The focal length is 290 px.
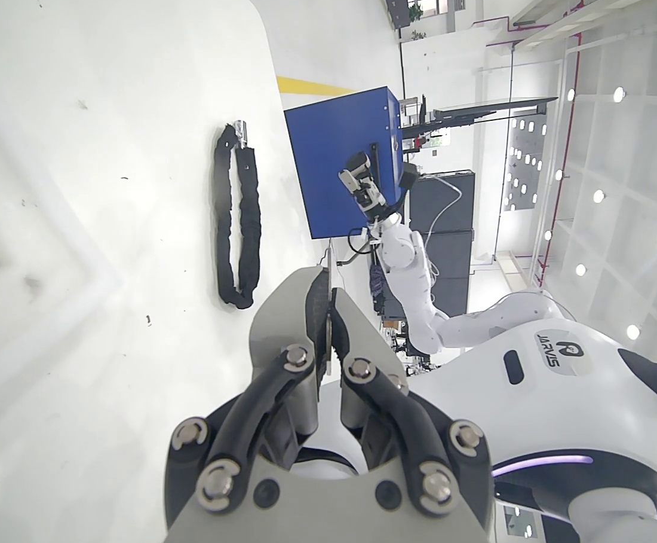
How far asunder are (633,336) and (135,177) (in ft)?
21.887

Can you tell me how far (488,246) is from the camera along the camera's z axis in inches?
258.09

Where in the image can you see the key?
(329,267)

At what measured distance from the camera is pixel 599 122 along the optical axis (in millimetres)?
4851

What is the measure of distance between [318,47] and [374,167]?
2487 millimetres

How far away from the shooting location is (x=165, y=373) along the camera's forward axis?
0.310 m

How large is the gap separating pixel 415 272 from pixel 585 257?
6.664 meters

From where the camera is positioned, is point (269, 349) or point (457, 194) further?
point (457, 194)

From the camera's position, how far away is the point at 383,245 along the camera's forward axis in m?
0.683

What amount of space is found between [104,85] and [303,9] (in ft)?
9.522

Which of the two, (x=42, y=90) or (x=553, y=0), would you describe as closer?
(x=42, y=90)

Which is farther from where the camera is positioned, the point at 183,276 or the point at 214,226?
the point at 214,226

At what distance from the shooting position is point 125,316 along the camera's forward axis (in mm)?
272

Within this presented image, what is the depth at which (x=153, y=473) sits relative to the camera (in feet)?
0.918

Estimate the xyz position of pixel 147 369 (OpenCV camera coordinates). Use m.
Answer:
(-0.191, 0.103, 0.290)

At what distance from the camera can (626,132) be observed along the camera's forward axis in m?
4.296

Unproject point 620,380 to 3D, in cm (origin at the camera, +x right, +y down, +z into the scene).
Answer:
(38.5, 14.1, 33.9)

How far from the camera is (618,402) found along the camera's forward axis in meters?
0.319
